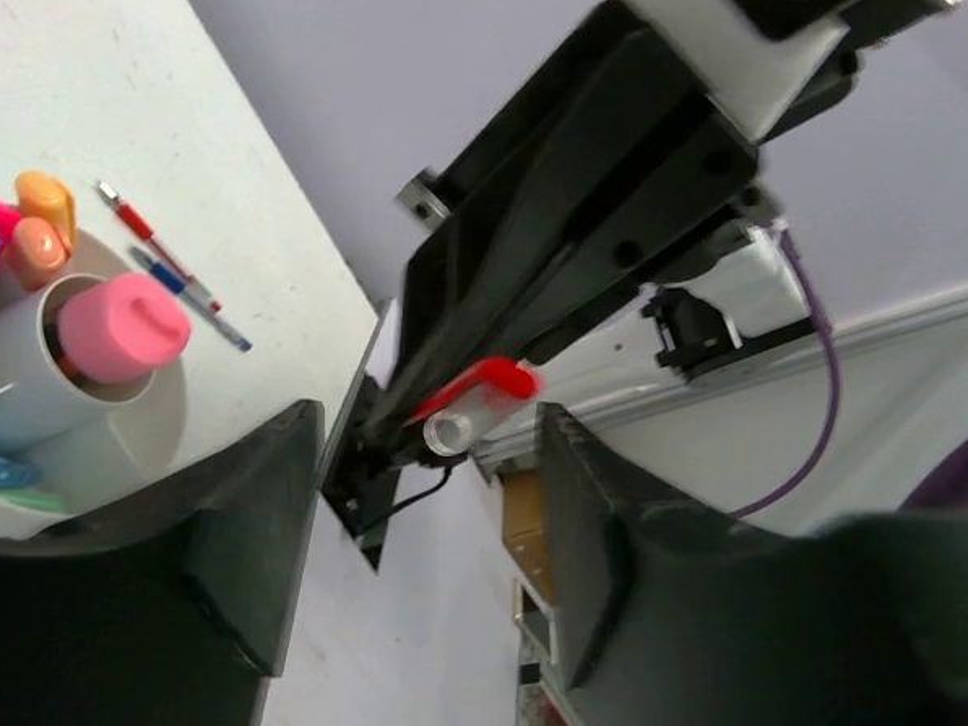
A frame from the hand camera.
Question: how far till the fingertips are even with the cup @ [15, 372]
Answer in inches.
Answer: 2.9

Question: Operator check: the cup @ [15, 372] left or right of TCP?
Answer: left

